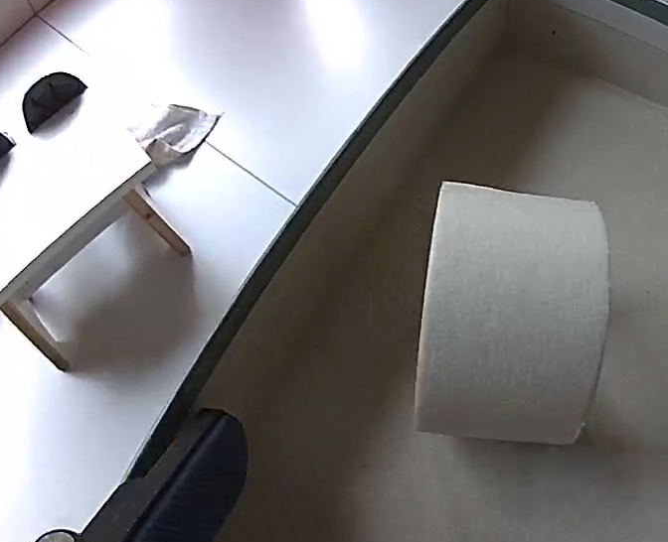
Could you check which is nearer to the camera, the spot at pixel x=170, y=52 or the spot at pixel x=389, y=384?
A) the spot at pixel x=389, y=384
B) the spot at pixel x=170, y=52
Answer: A
Could you check which is nearer to the camera, the spot at pixel x=654, y=395 or the spot at pixel x=103, y=8?
A) the spot at pixel x=654, y=395
B) the spot at pixel x=103, y=8
Answer: A
Could you check which is nearer to the camera, the spot at pixel x=402, y=202 or the spot at pixel x=136, y=246?
A) the spot at pixel x=136, y=246
B) the spot at pixel x=402, y=202
Answer: B
